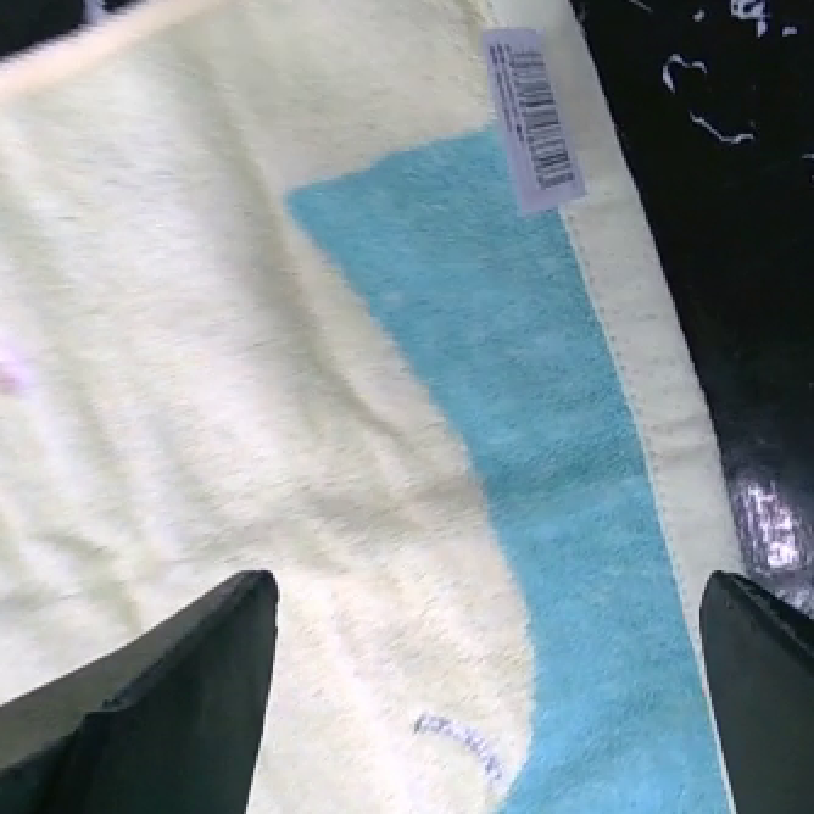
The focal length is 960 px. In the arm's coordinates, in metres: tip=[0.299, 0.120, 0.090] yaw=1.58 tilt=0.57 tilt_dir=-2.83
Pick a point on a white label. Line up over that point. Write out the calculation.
White label: pixel (544, 171)
Where the gripper would land: (553, 446)
Error right in the image ≈ -0.002 m
Error up in the image ≈ 0.061 m
Image right, in the arm's axes = (cos(yaw), sin(yaw)) = (cos(1.58), sin(1.58)) = (-0.009, 1.000)
Image up, in the arm's axes = (-sin(yaw), cos(yaw)) = (-1.000, -0.009)
Move = error right · image right + error up · image up = -0.002 · (-0.009, 1.000) + 0.061 · (-1.000, -0.009) = (-0.061, -0.003) m
New position = tip + move = (0.299, 0.120) + (-0.061, -0.003) = (0.238, 0.117) m
Length of the move = √((-0.061)² + (-0.003)²) = 0.061 m
Already lined up (within 0.02 m)? 0.061 ≥ 0.02, so no
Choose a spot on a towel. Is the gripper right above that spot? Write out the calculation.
Towel: pixel (269, 274)
Where the gripper would land: (553, 446)
Error right in the image ≈ -0.066 m
Error up in the image ≈ 0.039 m
Image right, in the arm's axes = (cos(yaw), sin(yaw)) = (cos(1.58), sin(1.58)) = (-0.009, 1.000)
Image up, in the arm's axes = (-sin(yaw), cos(yaw)) = (-1.000, -0.009)
Move = error right · image right + error up · image up = -0.066 · (-0.009, 1.000) + 0.039 · (-1.000, -0.009) = (-0.038, -0.066) m
New position = tip + move = (0.299, 0.120) + (-0.038, -0.066) = (0.261, 0.054) m
Length of the move = √((-0.038)² + (-0.066)²) = 0.076 m
Lined up (within 0.02 m)? 0.076 ≥ 0.02, so no
